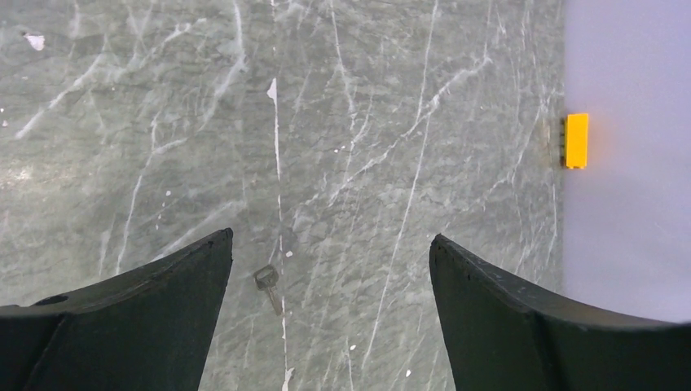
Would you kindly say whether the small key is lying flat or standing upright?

The small key is lying flat.

How far is it from the small loose key at 266,279 over to the yellow block at 576,140?

roughly 62.1 cm

Of the small loose key at 266,279 and point 360,176, is the latter farther from the camera?

yes

How much more remote from the camera is the yellow block at 576,140 than point 312,107?

It's 27.9 cm deeper.

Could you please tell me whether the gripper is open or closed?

The gripper is open.

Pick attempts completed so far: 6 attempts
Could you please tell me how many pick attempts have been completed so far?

6 pick attempts have been completed so far.

What is the distance between point 312,107 and point 360,176, measured point to point?

About 9.5 cm apart.

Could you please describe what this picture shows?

Two dark gripper fingers are held apart over a grey, marble-patterned surface with a small key lying on it, and a small yellow block sits by a pale lilac area on the right.

